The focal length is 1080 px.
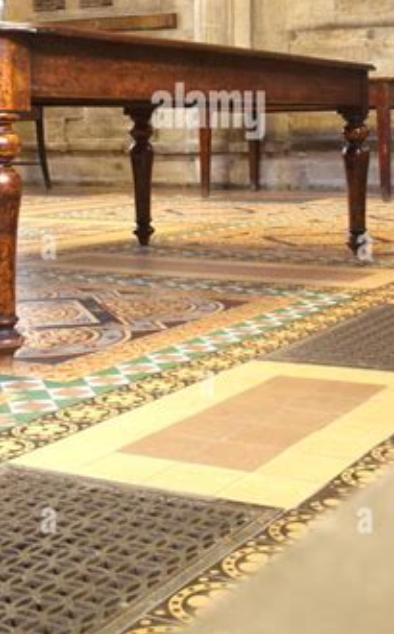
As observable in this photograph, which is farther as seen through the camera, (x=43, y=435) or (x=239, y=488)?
(x=43, y=435)

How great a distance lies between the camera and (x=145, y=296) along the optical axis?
337 cm

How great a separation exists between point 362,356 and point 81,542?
1.18 m

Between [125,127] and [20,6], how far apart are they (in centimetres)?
192

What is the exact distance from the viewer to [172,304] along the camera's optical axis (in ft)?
10.6

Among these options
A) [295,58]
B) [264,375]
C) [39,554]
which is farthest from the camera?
[295,58]

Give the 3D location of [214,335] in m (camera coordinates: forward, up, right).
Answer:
(2.74, -0.04, 0.04)

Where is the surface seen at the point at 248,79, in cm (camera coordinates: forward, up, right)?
(341, 76, 17)

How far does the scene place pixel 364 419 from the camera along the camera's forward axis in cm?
194

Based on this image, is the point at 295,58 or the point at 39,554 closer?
the point at 39,554

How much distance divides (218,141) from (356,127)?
18.0 feet

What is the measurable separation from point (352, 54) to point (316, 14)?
0.54 m

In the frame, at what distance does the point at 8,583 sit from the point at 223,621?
27cm

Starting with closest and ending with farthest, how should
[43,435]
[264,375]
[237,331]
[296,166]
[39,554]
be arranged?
[39,554] → [43,435] → [264,375] → [237,331] → [296,166]

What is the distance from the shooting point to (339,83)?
4.04 meters

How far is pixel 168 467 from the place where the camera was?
1.70 metres

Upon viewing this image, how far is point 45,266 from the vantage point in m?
4.09

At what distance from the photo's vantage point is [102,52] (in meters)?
2.69

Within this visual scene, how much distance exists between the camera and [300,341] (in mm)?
2647

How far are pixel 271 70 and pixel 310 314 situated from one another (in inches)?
37.6

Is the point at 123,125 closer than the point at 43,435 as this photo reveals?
No

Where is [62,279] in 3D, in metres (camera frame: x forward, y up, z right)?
(3.77, 0.13, -0.47)

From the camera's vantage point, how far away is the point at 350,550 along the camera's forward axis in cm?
135
